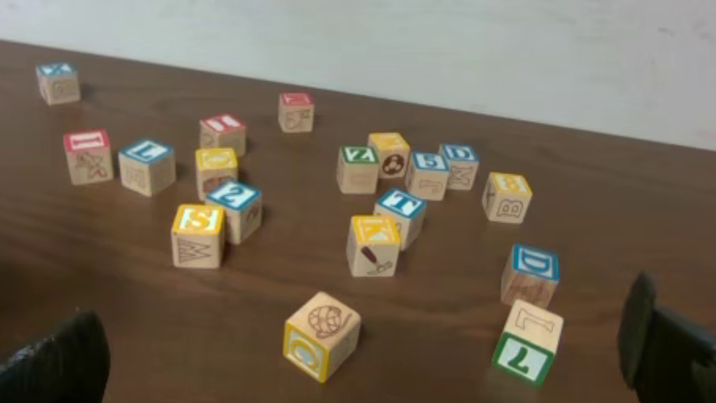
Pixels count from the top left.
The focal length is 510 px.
Say whether the skewed yellow cube at (196,234) is less than 60 centimeters from the pincer tips.
=> Yes.
